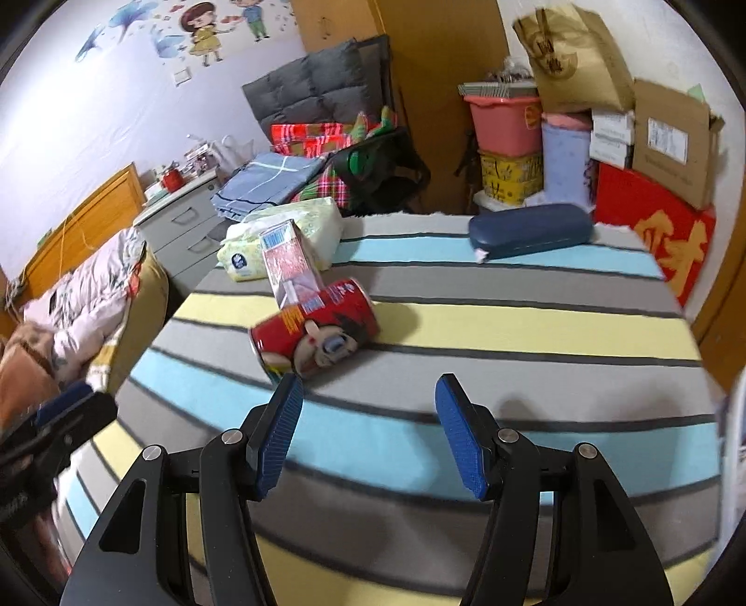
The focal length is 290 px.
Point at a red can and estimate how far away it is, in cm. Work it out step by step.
Location: (314, 333)
Opposite edges: (260, 361), (371, 304)
Span in pixels = sqrt((371 - 260)^2 + (361 - 304)^2) = 125 px
True span: about 8.1 cm
Distance = focal length * true span / span in pixels = 290 * 8.1 / 125 = 18.8 cm
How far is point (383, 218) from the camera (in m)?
0.342
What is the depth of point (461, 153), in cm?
88.0
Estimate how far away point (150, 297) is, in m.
0.829
